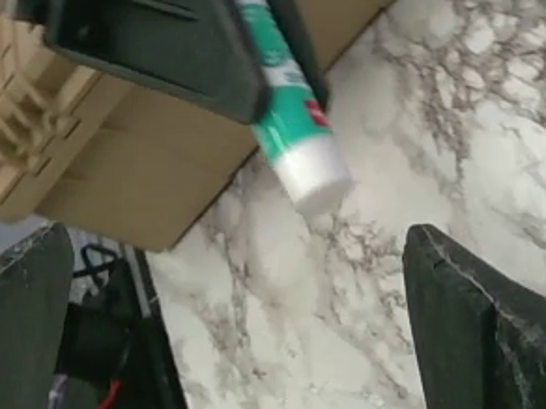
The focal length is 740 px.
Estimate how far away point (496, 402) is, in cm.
8.9
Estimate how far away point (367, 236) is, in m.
0.522
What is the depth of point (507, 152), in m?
0.466
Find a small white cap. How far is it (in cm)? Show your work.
Position in the image: (315, 174)
Edge pixels: (299, 145), (332, 210)
Apparent size = sqrt((332 - 299)^2 + (210 - 145)^2) = 73 px
Physical size: about 1.9 cm
Distance from the camera = focal length * physical size / apparent size = 740 * 1.9 / 73 = 19.3 cm
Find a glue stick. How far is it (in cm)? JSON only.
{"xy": [292, 133], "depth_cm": 19.4}
